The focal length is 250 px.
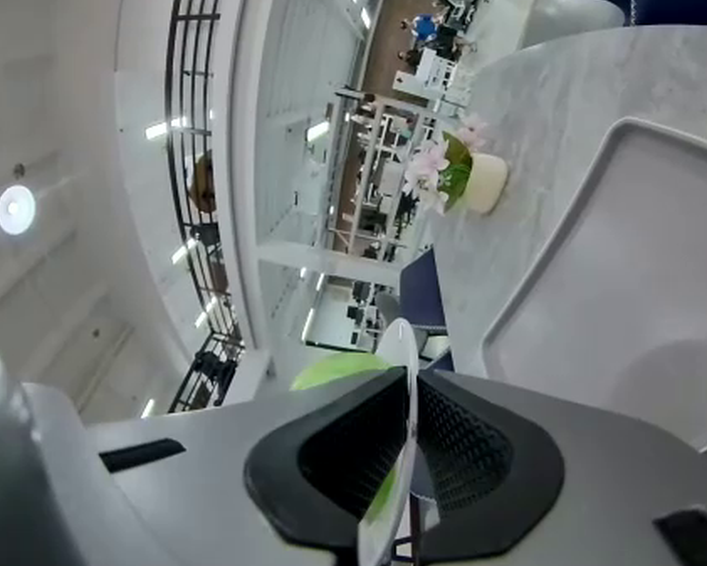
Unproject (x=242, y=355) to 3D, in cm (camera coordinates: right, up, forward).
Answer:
(-214.5, -139.6, 489.0)

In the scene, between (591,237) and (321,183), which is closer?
(591,237)

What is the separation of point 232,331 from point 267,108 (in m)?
4.17

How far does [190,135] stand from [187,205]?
993 mm

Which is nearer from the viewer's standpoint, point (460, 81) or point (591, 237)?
point (591, 237)

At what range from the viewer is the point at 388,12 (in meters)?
3.88

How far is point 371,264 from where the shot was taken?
3381 mm

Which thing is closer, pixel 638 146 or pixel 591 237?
pixel 638 146

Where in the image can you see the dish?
(400,358)

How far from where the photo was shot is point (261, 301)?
13.320 feet

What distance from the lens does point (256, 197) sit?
291.7 cm

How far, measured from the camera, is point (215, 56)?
1.82 meters

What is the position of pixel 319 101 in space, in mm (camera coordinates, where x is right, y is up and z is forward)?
(-774, 3332, 4110)

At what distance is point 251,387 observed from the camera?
4.37 metres

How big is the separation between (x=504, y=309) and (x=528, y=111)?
0.39 meters

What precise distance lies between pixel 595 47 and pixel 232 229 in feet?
11.53

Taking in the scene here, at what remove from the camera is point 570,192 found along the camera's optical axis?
0.24 m

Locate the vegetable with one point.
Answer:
[336,368]

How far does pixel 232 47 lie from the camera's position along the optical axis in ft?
5.77
